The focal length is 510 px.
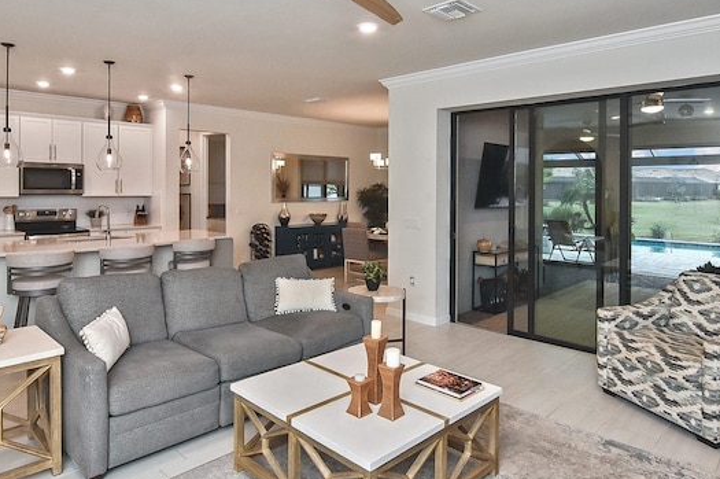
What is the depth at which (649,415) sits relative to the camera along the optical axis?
340 centimetres

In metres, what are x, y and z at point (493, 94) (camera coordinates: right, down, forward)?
(1.26, -1.39, 4.89)

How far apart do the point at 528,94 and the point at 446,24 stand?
1.26 m

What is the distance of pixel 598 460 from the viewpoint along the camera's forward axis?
2817 mm

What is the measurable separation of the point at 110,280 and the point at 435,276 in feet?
10.9

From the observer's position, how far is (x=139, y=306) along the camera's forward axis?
3.28m

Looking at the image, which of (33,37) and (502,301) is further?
(502,301)

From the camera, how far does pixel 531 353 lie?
467cm

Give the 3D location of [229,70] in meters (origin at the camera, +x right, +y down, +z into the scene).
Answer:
(-1.34, -1.73, 5.20)

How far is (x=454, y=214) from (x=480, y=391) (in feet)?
10.6

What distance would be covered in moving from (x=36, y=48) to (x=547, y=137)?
4706 millimetres

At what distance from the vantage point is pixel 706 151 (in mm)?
4050

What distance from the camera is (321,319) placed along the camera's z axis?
3.78 metres

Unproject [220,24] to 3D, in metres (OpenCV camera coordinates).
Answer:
(-1.05, -1.61, 3.77)

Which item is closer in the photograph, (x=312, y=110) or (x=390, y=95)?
(x=390, y=95)

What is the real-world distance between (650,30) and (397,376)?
11.1ft

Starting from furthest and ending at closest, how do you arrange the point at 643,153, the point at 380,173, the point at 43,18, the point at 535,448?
1. the point at 380,173
2. the point at 643,153
3. the point at 43,18
4. the point at 535,448

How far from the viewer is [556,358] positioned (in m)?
4.53

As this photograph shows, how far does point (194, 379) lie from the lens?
2.83 m

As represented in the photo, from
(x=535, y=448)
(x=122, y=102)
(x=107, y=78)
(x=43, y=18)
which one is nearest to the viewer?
(x=535, y=448)

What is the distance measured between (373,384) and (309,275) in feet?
6.59

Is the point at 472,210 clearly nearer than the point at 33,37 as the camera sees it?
No

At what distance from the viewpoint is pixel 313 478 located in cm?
259
